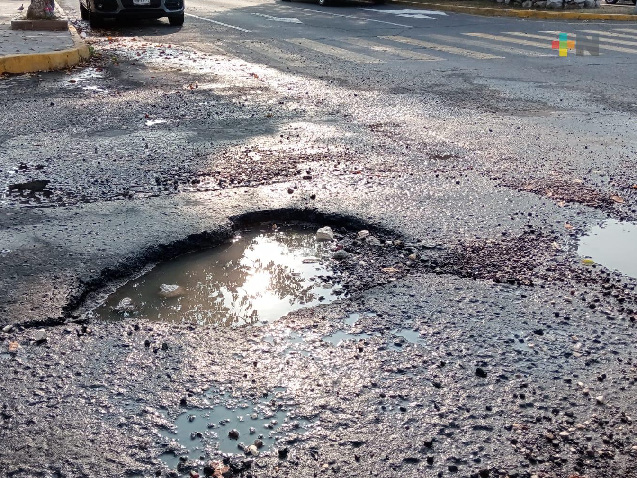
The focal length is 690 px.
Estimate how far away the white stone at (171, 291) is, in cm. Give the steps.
Opposite edges: (160, 290), (184, 292)
Real size: about 12.7 cm
Size in pixels = sqrt((184 - 160)^2 + (292 - 290)^2) = 24 px
Distance = focal length * real size / size in pixels = 690 * 12.7 / 24 = 365.1 cm
